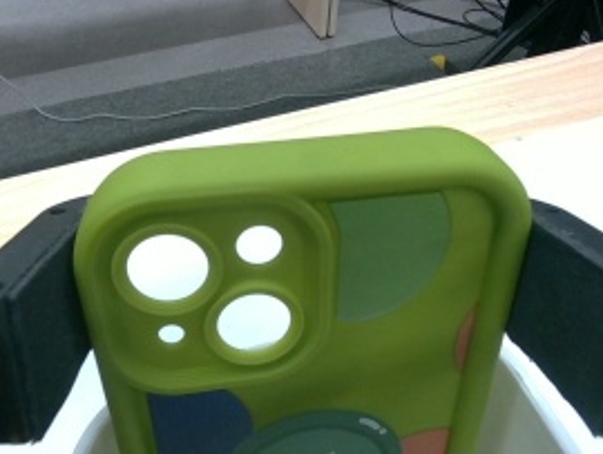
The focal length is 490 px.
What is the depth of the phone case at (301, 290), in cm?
8.6
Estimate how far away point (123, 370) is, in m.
0.085
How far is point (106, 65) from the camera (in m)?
1.672
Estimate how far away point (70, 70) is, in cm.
165.9
